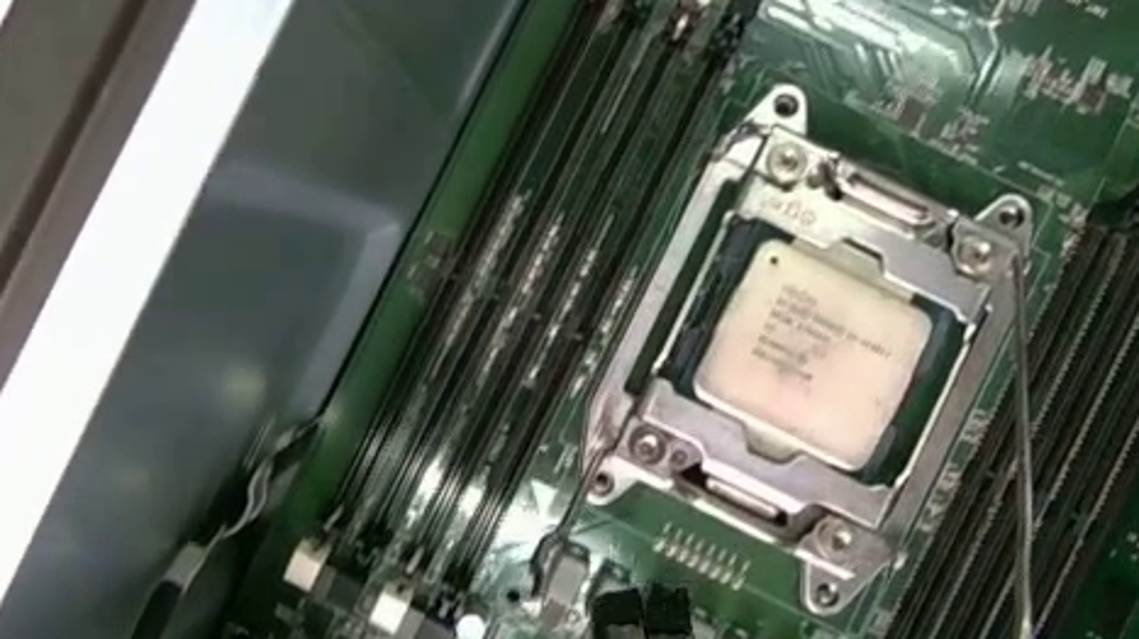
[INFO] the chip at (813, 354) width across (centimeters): 4
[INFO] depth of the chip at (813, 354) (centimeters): 21
